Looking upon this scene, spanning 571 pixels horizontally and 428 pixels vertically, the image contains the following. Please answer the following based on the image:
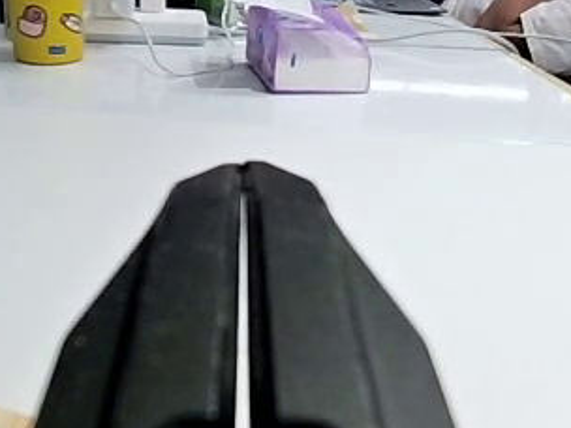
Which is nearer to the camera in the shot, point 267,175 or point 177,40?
point 267,175

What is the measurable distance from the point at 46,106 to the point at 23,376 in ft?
0.958

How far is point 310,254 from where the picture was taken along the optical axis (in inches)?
2.89

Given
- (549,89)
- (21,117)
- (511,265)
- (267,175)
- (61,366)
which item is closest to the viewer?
(61,366)

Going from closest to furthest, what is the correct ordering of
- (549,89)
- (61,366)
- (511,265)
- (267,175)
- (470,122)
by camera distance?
(61,366), (267,175), (511,265), (470,122), (549,89)

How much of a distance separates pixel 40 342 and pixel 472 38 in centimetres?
76.5

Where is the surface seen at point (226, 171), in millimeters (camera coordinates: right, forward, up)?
(-10, 94, 7)

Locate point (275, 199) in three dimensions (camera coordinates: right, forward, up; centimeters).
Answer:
(-0.2, 8.4, 0.2)

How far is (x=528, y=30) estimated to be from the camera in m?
1.143

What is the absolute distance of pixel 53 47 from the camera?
527 mm

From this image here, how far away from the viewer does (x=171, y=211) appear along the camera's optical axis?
8.2cm

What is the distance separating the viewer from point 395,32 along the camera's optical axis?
80.5 cm

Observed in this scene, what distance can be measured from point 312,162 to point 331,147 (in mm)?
31

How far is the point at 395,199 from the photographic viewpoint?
0.342 m

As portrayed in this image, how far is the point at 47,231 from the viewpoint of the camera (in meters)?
0.274

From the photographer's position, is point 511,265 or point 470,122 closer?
point 511,265

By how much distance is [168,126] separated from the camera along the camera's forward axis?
0.415 meters

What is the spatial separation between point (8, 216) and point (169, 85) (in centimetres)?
26.3

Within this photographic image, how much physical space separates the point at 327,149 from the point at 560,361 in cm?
21.2

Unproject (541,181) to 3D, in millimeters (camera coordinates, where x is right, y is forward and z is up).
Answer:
(164, 386, 23)

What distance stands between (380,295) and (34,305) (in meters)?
0.194

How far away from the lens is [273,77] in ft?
1.653

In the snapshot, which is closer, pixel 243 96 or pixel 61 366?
pixel 61 366
